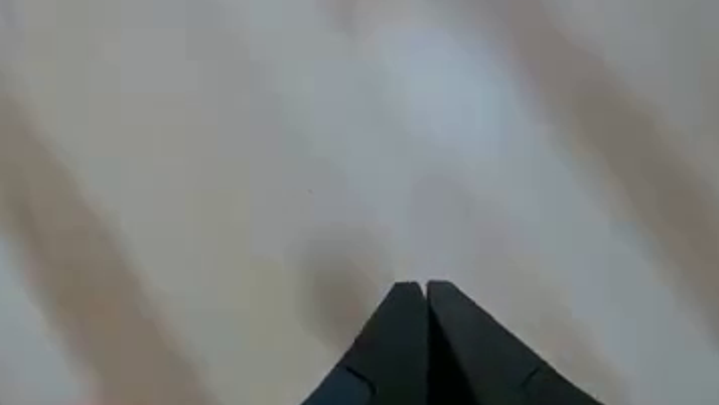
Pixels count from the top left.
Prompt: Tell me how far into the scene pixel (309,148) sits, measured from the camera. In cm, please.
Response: Approximately 27.1 centimetres.

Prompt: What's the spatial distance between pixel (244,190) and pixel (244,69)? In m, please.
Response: Approximately 0.051 metres.

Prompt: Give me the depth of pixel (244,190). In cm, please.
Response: Approximately 27.0 centimetres.

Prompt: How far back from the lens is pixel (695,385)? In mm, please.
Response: Approximately 261 millimetres.

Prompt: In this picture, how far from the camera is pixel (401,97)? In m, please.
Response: Approximately 0.273 metres.

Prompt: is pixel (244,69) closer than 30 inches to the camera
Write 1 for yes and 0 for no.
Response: 1

